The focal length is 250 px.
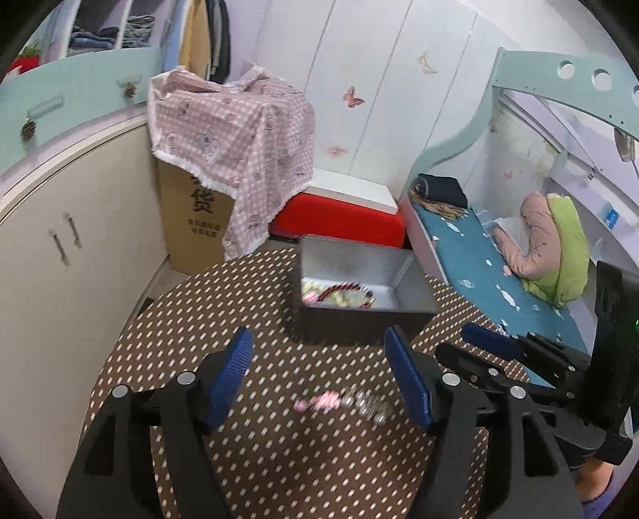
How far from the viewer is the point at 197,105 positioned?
0.599m

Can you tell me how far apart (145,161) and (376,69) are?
4.120 ft

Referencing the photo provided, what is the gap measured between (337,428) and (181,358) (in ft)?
0.525

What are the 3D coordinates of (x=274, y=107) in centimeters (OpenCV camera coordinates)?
(-15.2, -52.9, 68.0)

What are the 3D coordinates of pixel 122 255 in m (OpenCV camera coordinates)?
(-0.743, -0.048, 0.709)

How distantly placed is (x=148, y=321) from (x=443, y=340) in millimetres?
360

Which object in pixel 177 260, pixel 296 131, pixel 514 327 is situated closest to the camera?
pixel 514 327

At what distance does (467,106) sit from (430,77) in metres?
0.300

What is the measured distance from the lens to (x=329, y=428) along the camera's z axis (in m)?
0.188

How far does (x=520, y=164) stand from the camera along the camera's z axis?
4.120ft

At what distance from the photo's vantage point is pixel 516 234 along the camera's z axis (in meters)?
1.146

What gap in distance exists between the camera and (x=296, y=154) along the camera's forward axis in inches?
40.73

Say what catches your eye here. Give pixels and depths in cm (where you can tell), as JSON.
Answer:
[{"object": "red stool", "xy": [340, 220], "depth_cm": 133.4}, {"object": "teal sheet", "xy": [479, 272], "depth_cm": 100.2}, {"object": "pink checked cloth", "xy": [228, 140], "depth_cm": 65.3}, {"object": "dark metal box", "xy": [403, 280], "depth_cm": 30.8}, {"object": "round brown dotted table", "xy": [180, 319], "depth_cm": 23.0}, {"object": "cream cabinet", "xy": [60, 240]}]

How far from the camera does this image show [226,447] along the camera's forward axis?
0.153m

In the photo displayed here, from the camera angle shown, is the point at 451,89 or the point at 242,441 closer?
the point at 242,441

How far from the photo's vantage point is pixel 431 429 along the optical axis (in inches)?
2.37

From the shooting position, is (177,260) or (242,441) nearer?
(242,441)

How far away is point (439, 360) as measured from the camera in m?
0.156
